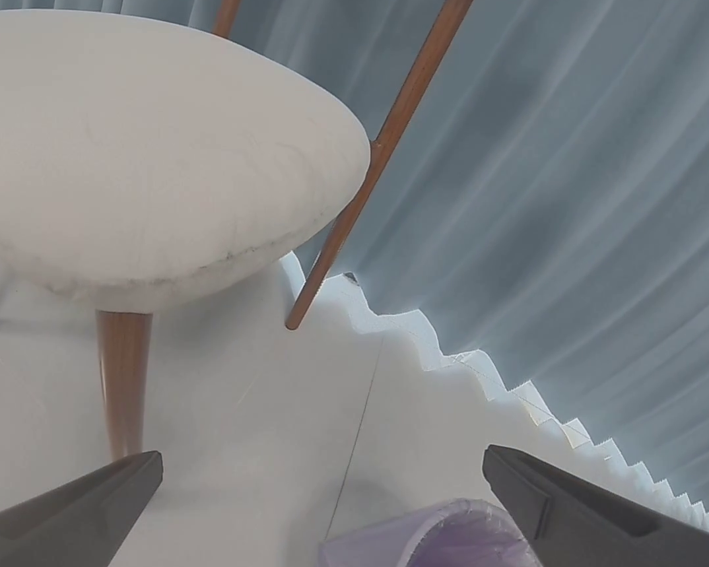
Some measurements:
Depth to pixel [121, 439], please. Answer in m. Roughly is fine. The depth of pixel [121, 439] is 0.19 m.
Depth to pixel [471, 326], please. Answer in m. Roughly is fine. The depth of pixel [471, 326] is 0.72 m.
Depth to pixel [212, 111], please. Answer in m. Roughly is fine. The depth of pixel [212, 111] is 0.16 m.
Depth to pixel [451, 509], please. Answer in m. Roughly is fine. The depth of pixel [451, 509] is 0.30 m.
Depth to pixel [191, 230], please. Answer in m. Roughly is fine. The depth of pixel [191, 230] is 0.11 m.
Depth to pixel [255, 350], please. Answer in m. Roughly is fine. The depth of pixel [255, 350] is 0.59 m.
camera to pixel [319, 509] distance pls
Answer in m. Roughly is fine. Pixel [319, 509] sits 0.46 m from the camera.
